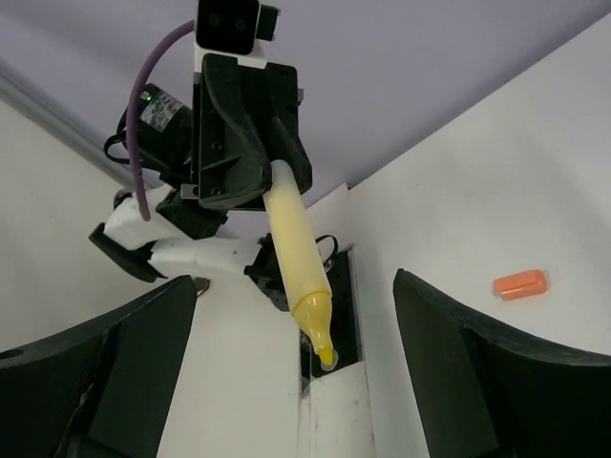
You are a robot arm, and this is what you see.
The depth of the yellow cap @ (x=312, y=310) is 5.7 inches.
The off-center distance of the yellow cap @ (x=312, y=310) from the gripper centerline is 0.3 inches right.
The picture puts the orange highlighter at a depth of 14.0 inches.
To grasp the orange highlighter, the jaws have to slide right.
Distance from the claw tips to the pale yellow marker is estimated at 0.2 inches.
